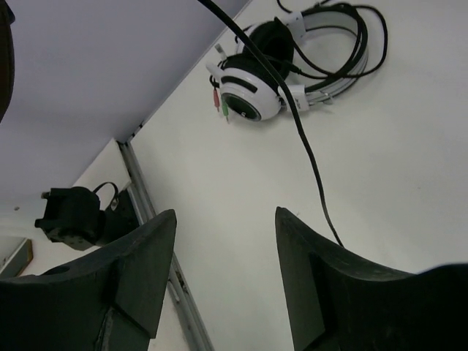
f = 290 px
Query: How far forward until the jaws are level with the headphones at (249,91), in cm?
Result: Approx. 25.1 cm.
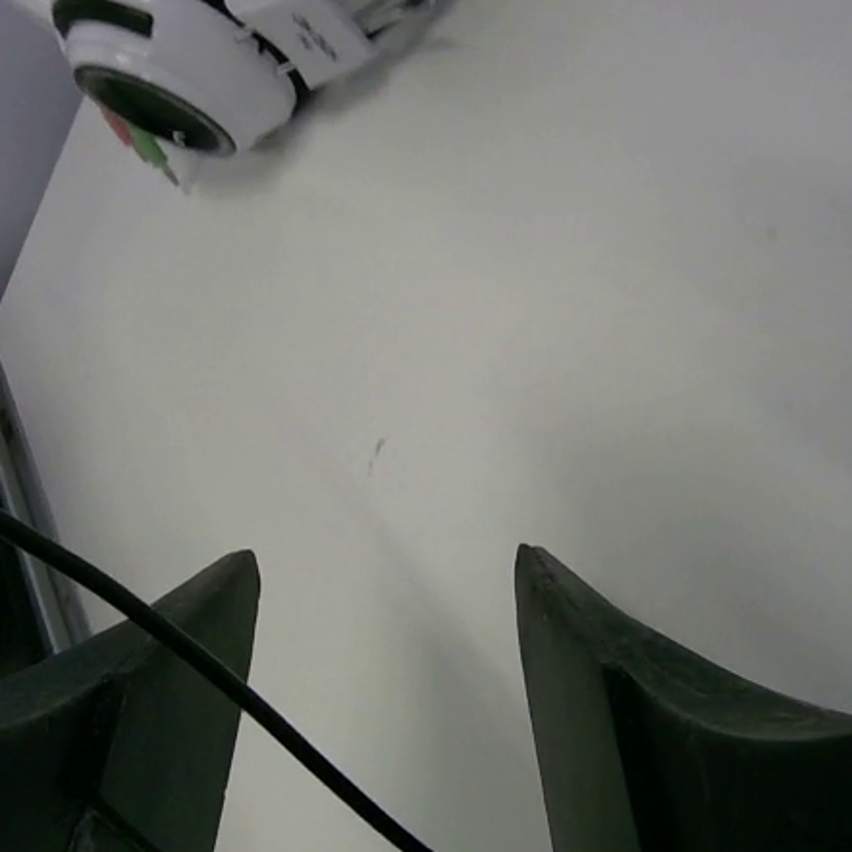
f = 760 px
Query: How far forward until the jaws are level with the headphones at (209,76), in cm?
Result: Approx. 20.6 cm.
